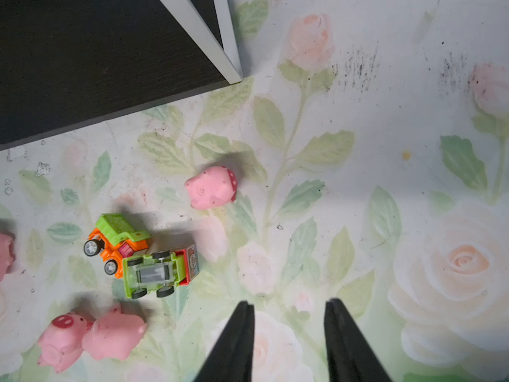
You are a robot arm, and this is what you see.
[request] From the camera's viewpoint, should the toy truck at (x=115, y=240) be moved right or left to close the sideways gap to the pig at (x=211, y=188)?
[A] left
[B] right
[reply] [B]
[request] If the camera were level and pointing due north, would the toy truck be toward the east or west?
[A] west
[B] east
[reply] [A]
